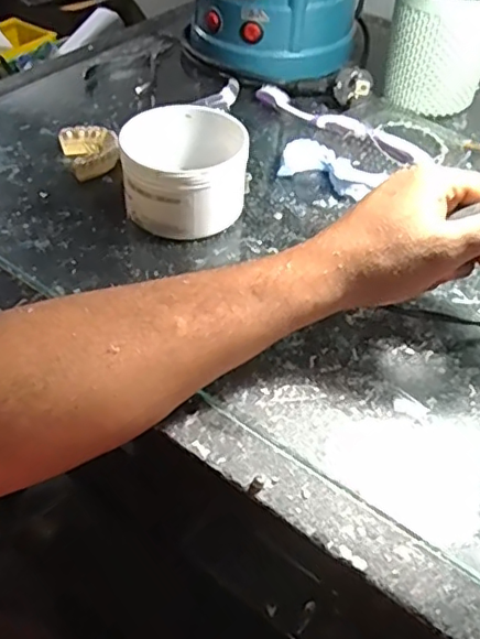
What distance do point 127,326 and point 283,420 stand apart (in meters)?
0.10

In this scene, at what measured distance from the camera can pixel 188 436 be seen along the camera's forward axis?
0.35m

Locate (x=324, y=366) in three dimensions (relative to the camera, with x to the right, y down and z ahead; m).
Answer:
(0.051, 0.028, 0.388)

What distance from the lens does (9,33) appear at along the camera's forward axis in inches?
37.86

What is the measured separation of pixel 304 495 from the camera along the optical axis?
33.0 cm

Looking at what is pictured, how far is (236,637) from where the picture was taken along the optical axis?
1.353 feet

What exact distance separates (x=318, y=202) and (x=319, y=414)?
0.21m

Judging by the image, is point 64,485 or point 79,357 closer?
point 79,357

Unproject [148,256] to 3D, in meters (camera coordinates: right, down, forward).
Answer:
(-0.067, -0.046, 0.458)

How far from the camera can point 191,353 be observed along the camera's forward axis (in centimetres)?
33.1

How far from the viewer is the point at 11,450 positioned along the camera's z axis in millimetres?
304

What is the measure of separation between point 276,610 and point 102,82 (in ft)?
1.69

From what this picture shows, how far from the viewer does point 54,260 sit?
44.1 centimetres

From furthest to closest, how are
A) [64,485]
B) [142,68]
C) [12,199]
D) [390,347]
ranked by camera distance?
[142,68]
[64,485]
[12,199]
[390,347]

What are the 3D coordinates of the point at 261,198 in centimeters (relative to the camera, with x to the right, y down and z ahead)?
(1.7, -9.6, 50.5)

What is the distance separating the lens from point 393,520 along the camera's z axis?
0.33 m

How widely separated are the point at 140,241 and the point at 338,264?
6.75 inches

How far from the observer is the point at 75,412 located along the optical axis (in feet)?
1.01

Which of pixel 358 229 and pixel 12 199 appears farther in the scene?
pixel 12 199

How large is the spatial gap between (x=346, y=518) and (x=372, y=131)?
365 mm

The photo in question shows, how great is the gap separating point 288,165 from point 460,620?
0.36 meters

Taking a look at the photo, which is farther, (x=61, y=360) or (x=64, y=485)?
(x=64, y=485)

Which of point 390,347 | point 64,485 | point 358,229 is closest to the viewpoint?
point 358,229
